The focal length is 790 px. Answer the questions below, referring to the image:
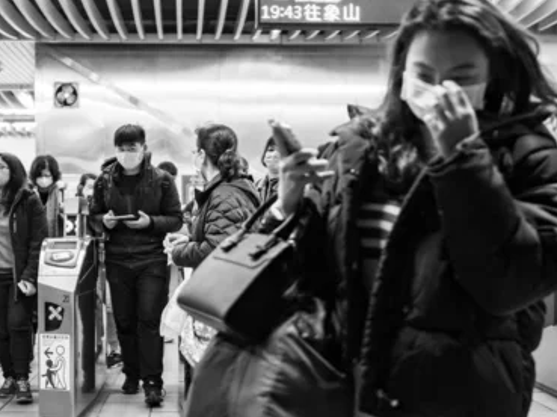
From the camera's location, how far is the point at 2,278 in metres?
4.89

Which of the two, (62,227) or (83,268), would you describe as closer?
(83,268)

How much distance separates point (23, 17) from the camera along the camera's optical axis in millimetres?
8954

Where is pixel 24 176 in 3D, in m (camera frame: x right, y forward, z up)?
(-1.62, 4.97, 0.21)

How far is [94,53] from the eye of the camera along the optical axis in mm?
10000

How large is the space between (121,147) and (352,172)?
354cm

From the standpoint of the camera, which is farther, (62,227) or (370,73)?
(370,73)

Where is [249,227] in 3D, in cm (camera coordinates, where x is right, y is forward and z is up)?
(-6, 166, -4)

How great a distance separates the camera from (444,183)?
1184 mm

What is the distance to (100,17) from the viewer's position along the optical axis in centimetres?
891

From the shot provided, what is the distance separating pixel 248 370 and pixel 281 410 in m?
0.10

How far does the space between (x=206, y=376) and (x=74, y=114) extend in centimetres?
899

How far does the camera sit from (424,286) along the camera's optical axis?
124 cm

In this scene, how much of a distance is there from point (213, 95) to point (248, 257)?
886 cm

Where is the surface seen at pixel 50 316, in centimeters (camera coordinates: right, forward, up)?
(-131, 442, -62)

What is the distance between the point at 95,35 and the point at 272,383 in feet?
29.6

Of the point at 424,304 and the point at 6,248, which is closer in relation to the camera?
the point at 424,304

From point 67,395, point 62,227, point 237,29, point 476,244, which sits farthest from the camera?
point 237,29

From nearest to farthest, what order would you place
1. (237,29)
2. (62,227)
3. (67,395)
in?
(67,395)
(62,227)
(237,29)

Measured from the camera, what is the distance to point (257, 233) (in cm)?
156

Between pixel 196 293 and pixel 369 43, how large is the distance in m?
9.21

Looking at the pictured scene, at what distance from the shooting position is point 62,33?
9352 mm

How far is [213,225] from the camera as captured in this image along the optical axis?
11.0 ft
